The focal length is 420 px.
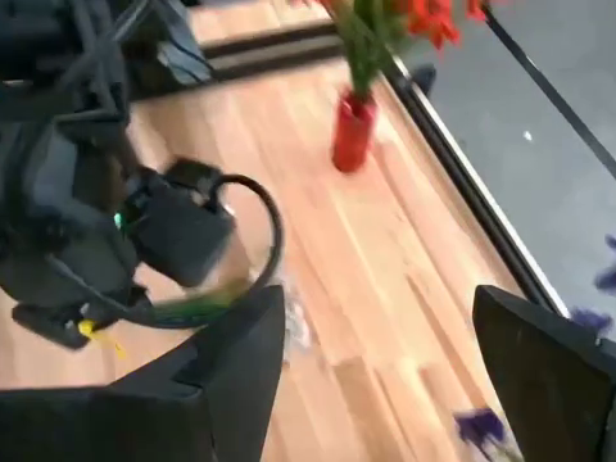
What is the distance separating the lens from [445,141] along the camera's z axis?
0.628m

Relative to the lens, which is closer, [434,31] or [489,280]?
[434,31]

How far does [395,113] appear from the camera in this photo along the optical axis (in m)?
0.669

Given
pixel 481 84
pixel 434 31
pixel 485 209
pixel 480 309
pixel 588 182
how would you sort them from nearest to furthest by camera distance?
pixel 480 309 < pixel 434 31 < pixel 485 209 < pixel 588 182 < pixel 481 84

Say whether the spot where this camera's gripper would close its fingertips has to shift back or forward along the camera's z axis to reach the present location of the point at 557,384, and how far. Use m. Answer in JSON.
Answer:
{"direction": "back", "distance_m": 0.040}

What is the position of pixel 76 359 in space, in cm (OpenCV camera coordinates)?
(-25.4, 14.3, 48.4)

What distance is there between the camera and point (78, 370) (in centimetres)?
47.9

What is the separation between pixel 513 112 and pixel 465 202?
61.42 inches

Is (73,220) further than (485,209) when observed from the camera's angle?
No

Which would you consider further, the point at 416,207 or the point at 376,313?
the point at 416,207

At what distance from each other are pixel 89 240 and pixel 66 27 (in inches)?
4.12

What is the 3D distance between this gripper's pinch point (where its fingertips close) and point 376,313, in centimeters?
42.2

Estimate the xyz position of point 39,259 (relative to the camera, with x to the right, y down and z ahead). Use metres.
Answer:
(-0.125, 0.014, 0.206)

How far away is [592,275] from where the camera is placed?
149.2 cm

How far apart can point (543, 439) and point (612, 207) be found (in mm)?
2009

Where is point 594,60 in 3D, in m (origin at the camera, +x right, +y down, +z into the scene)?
(1.528, -0.909, 2.060)

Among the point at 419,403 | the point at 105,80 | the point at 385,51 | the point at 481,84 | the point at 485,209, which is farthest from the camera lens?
the point at 481,84

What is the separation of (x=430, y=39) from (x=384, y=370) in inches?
14.34

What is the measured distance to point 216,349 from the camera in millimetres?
70

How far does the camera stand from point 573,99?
192.4 centimetres

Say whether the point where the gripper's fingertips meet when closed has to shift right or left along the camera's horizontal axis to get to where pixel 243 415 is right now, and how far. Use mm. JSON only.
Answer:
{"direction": "left", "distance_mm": 33}

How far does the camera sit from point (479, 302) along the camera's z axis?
99mm

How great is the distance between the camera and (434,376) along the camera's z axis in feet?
1.583

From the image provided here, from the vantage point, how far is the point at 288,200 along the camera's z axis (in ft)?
1.928

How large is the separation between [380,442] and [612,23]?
111.19 inches

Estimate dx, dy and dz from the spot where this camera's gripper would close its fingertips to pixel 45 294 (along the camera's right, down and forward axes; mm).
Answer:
(-155, 14, 119)

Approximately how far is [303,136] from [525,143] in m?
1.531
